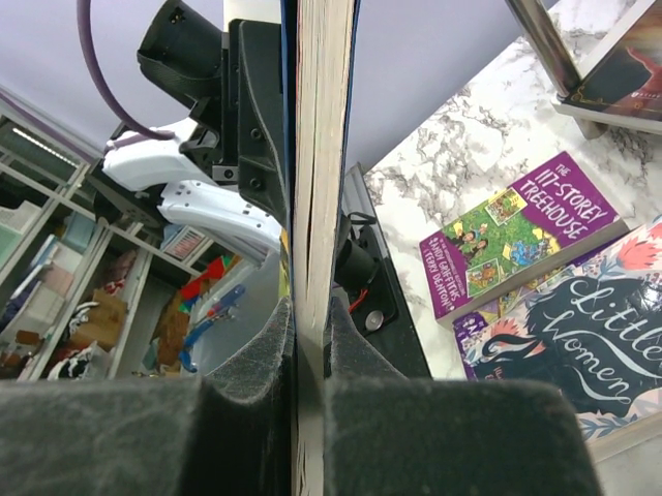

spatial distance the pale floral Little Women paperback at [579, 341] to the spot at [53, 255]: 2543 mm
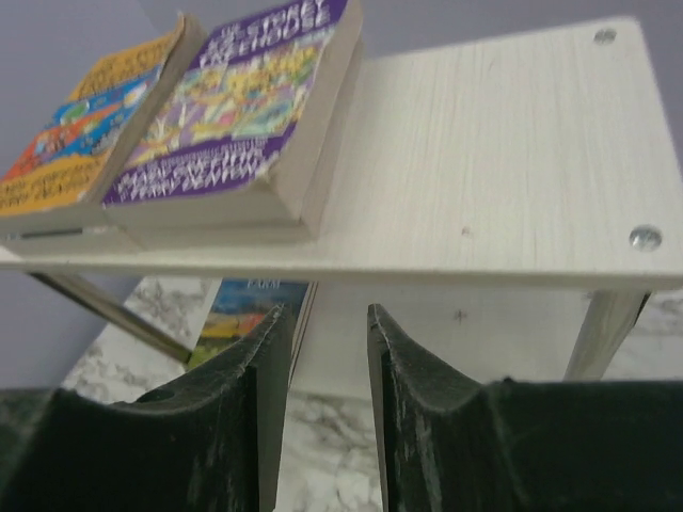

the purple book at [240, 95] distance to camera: 267 mm
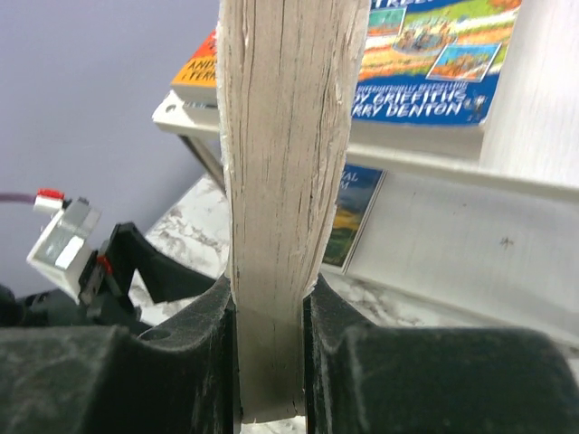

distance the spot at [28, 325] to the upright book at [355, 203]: 428 mm
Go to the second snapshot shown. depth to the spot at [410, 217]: 231 mm
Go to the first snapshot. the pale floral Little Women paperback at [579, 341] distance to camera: 309 mm
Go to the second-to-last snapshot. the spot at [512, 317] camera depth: 473 mm
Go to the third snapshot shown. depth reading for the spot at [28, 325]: 299 mm
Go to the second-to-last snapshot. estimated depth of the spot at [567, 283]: 195 mm
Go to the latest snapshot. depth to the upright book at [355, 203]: 553 mm
